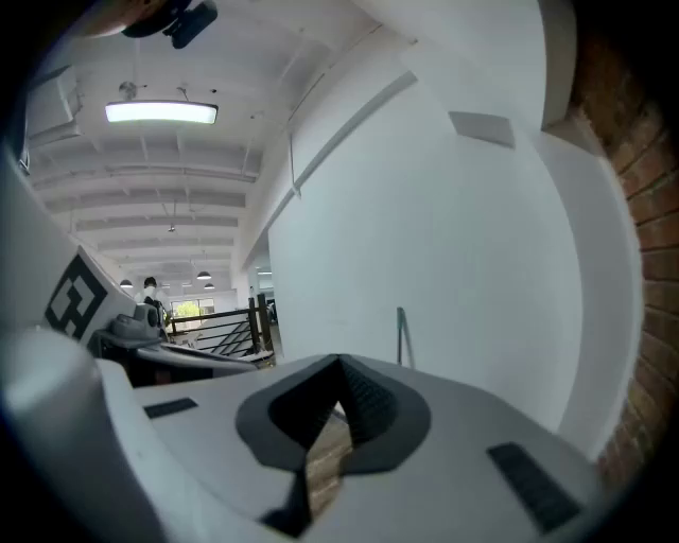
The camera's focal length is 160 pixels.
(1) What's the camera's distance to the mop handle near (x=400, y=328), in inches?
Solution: 25.9 in
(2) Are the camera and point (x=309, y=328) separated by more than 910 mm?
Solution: yes
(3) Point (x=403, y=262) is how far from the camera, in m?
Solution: 0.674 m
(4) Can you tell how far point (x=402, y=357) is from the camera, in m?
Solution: 0.677 m
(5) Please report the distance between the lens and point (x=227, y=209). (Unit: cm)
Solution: 339.7 cm
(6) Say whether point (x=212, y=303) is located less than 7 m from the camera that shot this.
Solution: yes
